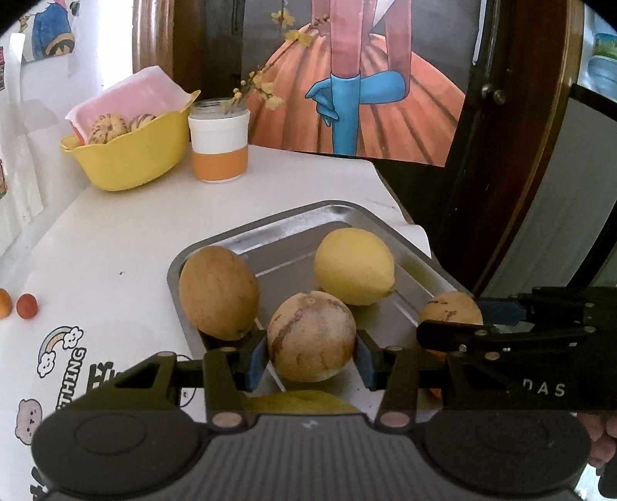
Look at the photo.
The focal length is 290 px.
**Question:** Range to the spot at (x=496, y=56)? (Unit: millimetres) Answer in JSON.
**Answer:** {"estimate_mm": 517}

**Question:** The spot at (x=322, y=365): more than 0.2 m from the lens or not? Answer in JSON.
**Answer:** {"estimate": false}

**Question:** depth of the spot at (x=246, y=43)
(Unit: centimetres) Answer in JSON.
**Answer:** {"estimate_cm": 50.0}

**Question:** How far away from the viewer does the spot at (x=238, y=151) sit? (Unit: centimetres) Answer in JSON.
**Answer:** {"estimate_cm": 35.2}

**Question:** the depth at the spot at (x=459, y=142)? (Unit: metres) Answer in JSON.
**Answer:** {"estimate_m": 0.716}

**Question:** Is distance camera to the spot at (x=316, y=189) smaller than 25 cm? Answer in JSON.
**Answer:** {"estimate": false}

